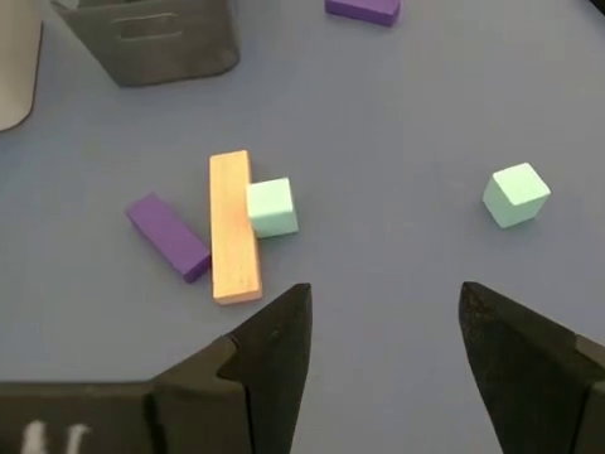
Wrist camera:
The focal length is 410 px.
To bring the purple block at pixel (x=179, y=245) into the middle of the view after focusing on the small mint-green cube block at pixel (x=517, y=191), should I tell the operator to pan left or right?

Left

To move the view from the small mint-green cube block at pixel (x=517, y=191) over to the purple block at pixel (x=179, y=245), should the frame pan left or right?

Left

